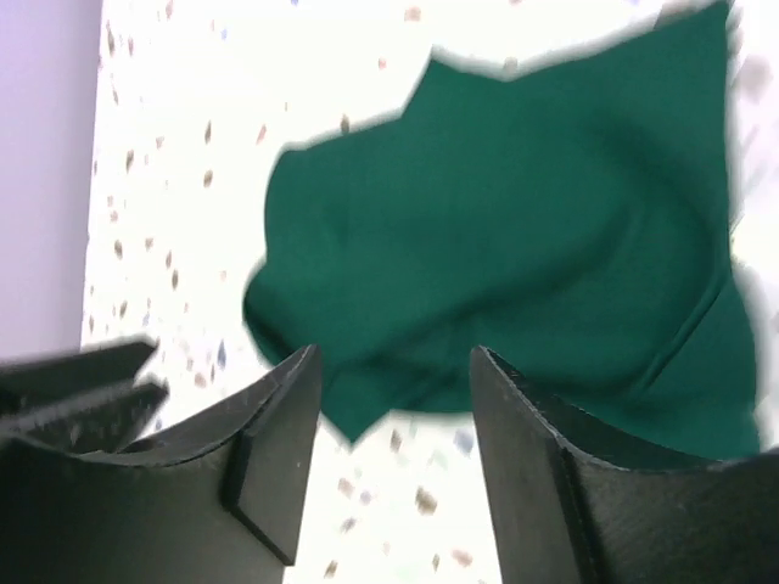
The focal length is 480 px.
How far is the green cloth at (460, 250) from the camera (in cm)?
23.3
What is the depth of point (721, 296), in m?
0.190
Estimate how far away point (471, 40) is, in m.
0.319
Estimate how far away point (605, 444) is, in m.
0.073
